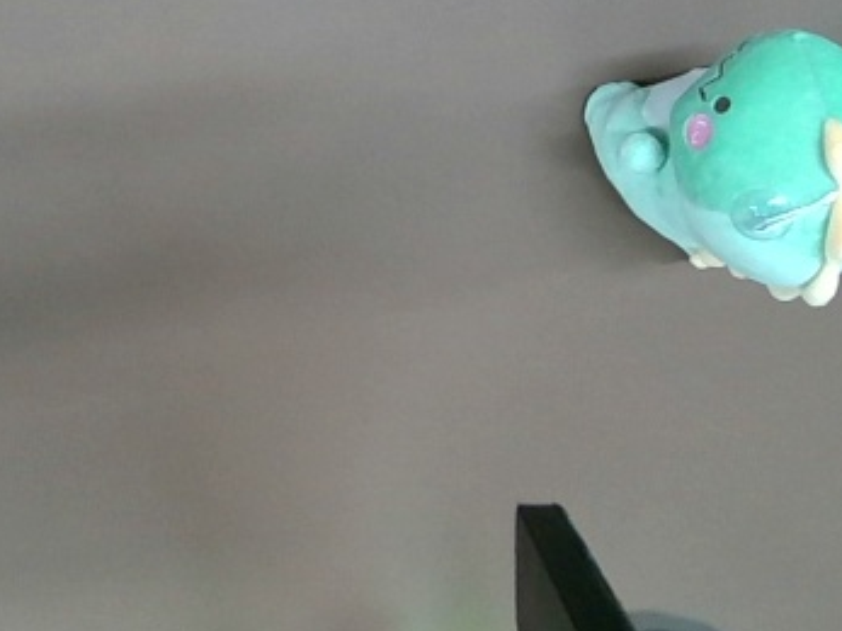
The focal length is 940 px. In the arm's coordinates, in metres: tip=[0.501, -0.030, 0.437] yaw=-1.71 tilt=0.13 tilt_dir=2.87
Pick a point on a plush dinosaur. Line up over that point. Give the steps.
Plush dinosaur: pixel (767, 161)
Where the gripper would land: (288, 110)
Gap right in the image: about 0.223 m
Gap up in the image: about 0.002 m
Image right, in the arm's axes = (cos(yaw), sin(yaw)) = (cos(-1.71), sin(-1.71)) = (-0.139, -0.990)
Image up, in the arm's axes = (-sin(yaw), cos(yaw)) = (0.990, -0.139)
Move = gap right * image right + gap up * image up = 0.223 * (-0.139, -0.990) + 0.002 * (0.990, -0.139) = (-0.029, -0.221) m
New position = tip + move = (0.501, -0.030) + (-0.029, -0.221) = (0.472, -0.251) m
Length of the move = sqrt((-0.029)^2 + (-0.221)^2) = 0.223 m
Lined up before moving (within 0.02 m)? 0.223 >= 0.02, so no
